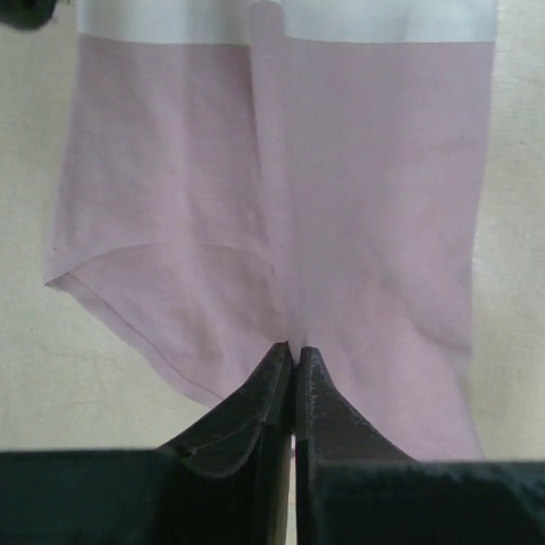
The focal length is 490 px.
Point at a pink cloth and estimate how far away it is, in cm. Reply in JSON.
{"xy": [270, 184], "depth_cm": 22.2}
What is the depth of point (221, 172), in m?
0.222
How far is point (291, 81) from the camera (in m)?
0.209
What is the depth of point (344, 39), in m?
0.205
